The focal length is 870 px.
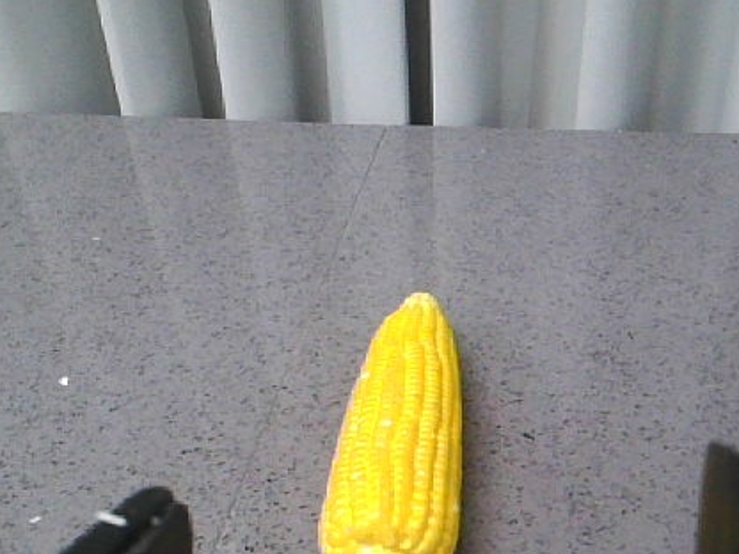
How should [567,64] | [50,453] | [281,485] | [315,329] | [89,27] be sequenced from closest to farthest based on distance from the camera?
[281,485] → [50,453] → [315,329] → [567,64] → [89,27]

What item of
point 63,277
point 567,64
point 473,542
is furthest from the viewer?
point 567,64

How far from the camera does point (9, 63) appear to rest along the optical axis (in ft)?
2.479

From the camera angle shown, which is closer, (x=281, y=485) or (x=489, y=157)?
(x=281, y=485)

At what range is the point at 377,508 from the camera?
0.992 feet

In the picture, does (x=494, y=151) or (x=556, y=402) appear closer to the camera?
(x=556, y=402)

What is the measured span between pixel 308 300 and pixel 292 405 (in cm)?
9.0

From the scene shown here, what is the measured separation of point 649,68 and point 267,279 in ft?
1.158

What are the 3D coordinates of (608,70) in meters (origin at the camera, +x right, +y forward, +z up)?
(0.181, 0.660, 0.157)

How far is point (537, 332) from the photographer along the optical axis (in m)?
0.459

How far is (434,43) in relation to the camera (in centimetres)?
69.0

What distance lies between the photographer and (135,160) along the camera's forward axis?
26.38 inches

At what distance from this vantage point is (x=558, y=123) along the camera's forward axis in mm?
704

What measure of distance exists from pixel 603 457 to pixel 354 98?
42.4 cm

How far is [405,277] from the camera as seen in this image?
515 mm

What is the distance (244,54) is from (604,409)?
1.469ft

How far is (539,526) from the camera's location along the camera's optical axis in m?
0.349

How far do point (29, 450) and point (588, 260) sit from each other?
0.317 metres

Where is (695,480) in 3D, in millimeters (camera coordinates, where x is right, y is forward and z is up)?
(139, 363, -87)

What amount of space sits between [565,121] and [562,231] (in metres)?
0.184

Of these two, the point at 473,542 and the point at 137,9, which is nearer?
the point at 473,542

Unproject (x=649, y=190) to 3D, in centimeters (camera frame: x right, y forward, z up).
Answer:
(19.1, 58.7, 5.9)

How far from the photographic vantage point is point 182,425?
1.360 feet
